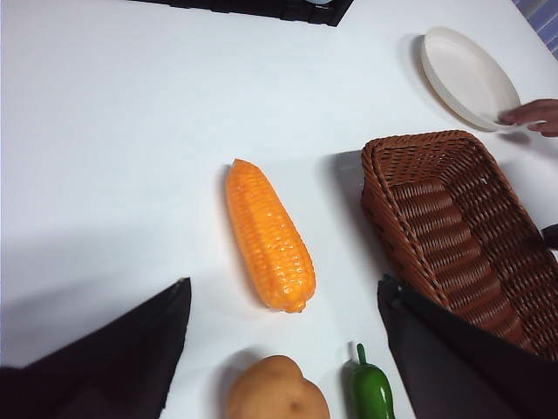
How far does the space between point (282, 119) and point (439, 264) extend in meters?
0.226

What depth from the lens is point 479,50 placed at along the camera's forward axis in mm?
696

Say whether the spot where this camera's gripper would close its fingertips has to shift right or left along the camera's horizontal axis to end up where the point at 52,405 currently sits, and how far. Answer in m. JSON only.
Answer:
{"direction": "left", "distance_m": 0.038}

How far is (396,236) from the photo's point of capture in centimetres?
34.9

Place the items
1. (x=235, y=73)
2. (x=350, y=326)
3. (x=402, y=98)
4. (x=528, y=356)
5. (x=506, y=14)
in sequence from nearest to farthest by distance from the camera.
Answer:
(x=528, y=356), (x=350, y=326), (x=235, y=73), (x=402, y=98), (x=506, y=14)

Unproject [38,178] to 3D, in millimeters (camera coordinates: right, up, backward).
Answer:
(-184, 24, -298)

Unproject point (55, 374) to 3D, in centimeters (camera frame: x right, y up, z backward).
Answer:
(-4.0, -2.9, -6.9)

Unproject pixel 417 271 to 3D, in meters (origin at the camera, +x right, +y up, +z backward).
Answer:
(0.109, -0.050, -0.329)

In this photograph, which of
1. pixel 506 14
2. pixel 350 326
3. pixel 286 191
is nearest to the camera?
pixel 350 326

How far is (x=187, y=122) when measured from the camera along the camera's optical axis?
1.250 feet

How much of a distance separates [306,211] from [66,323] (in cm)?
22.2

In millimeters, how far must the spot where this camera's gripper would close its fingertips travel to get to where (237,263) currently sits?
209

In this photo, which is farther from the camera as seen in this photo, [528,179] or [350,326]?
[528,179]

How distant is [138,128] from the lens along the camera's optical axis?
13.95 inches

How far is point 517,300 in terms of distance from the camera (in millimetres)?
420

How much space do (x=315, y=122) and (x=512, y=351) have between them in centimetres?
39.7

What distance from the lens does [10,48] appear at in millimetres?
336

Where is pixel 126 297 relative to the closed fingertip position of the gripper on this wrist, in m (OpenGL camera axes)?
(-0.114, -0.036, -0.154)

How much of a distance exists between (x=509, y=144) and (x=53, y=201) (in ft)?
2.085

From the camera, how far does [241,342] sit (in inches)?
12.13

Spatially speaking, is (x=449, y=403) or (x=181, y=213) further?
(x=181, y=213)

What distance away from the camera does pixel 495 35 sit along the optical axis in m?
0.825

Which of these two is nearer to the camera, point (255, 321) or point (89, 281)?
point (89, 281)

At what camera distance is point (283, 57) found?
1.607ft

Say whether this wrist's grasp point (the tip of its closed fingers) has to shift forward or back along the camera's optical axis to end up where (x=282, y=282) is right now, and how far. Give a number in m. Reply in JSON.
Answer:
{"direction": "forward", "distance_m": 0.156}

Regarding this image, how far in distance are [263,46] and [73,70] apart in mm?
219

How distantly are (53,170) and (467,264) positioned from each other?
0.400 metres
